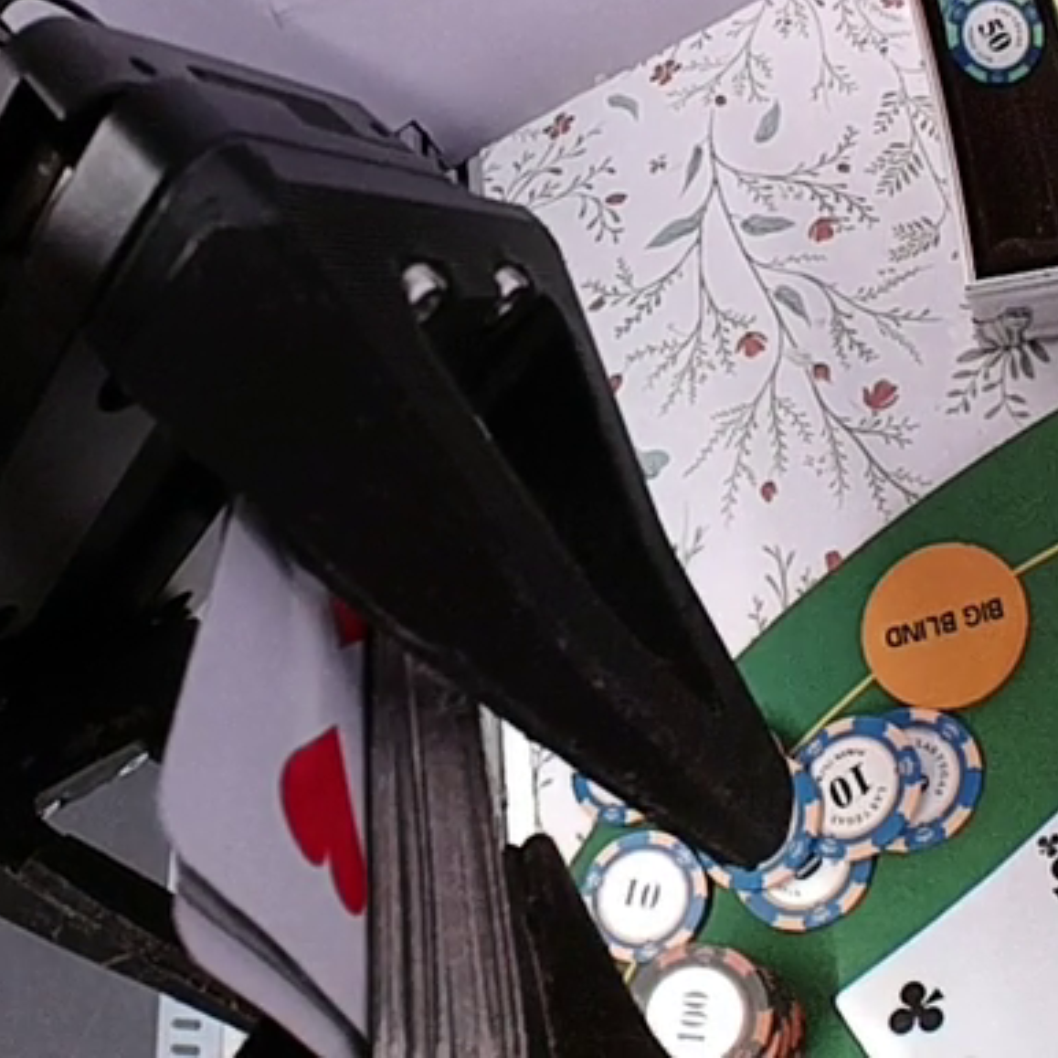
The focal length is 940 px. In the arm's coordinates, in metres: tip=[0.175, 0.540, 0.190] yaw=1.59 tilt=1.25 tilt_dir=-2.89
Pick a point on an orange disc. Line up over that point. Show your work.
Orange disc: pixel (946, 618)
Going straight down, the gripper lands at: (825, 957)
Gap right in the image ≈ 0.054 m
Gap up in the image ≈ 0.083 m
Image right, in the arm's axes = (cos(yaw), sin(yaw)) = (cos(1.59), sin(1.59)) = (-0.019, 1.000)
Image up, in the arm's axes = (-sin(yaw), cos(yaw)) = (-1.000, -0.019)
Move = gap right × image right + gap up × image up = 0.054 × (-0.019, 1.000) + 0.083 × (-1.000, -0.019) = (-0.084, 0.052) m
New position = tip + move = (0.175, 0.540) + (-0.084, 0.052) = (0.091, 0.592) m
Distance to move = √((-0.084)² + 0.052²) = 0.099 m
Lined up to begin with (within 0.02 m)? 0.099 ≥ 0.02, so no
